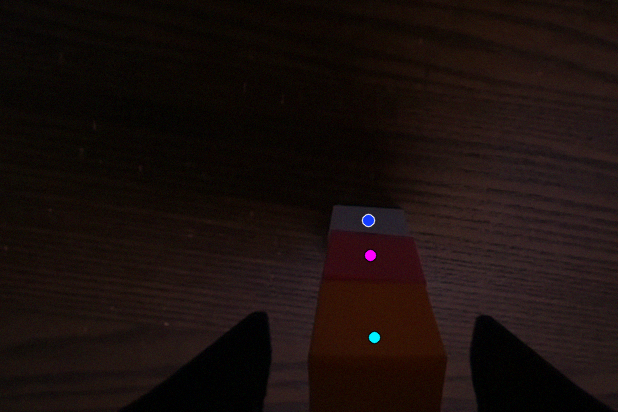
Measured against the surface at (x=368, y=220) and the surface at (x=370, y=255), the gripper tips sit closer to the surface at (x=370, y=255).
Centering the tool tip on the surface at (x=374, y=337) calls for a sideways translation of 0.2 cm right.
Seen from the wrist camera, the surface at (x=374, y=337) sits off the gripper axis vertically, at 1.5 cm up.
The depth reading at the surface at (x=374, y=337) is 7.8 cm.
